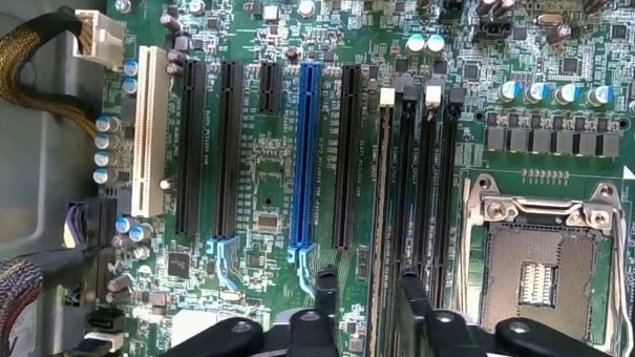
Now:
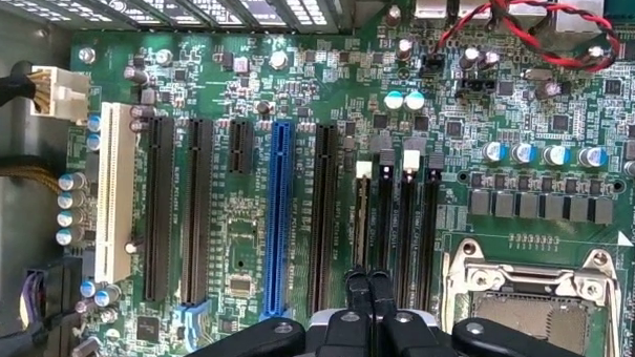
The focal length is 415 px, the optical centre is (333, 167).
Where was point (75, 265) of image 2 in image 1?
[110, 203]
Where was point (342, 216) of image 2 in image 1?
[365, 155]
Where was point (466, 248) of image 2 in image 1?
[482, 183]
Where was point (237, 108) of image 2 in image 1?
[267, 54]
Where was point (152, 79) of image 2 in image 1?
[185, 27]
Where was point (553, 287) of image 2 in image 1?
[563, 217]
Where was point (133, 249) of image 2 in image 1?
[167, 185]
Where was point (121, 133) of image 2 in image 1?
[157, 76]
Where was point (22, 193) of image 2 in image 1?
[63, 132]
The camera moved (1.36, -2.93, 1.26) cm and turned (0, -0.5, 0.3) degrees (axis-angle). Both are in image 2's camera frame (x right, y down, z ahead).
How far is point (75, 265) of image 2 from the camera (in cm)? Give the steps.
In image 1: (110, 203)
Lens distortion: small
Without the rotation = (110, 203) rotated by (0, 0.5, -0.3) degrees = (115, 204)
Shift in y = 204 − 265 = -61 px
Pixels from centre = 204 − 167 = 37 px
Depth = (focal length × move down − pixels from centre × move ahead) / shift = (415 × (-2.93) − 37 × 1.26) / (-61) = (-1215.95 − 46.62) / (-61) = -1262.57 / (-61) = 20.7 cm
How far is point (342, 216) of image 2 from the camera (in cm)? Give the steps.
In image 1: (365, 155)
Lens distortion: small
Without the rotation = (365, 155) rotated by (0, 0.5, -0.3) degrees = (369, 155)
Shift in y = 155 − 216 = -61 px
Pixels from centre = 155 − 167 = -12 px
Depth = (focal length × move down − pixels from centre × move ahead) / shift = (415 × (-2.93) − (-12) × 1.26) / (-61) = (-1215.95 − (-15.12)) / (-61) = -1200.83 / (-61) = 19.7 cm
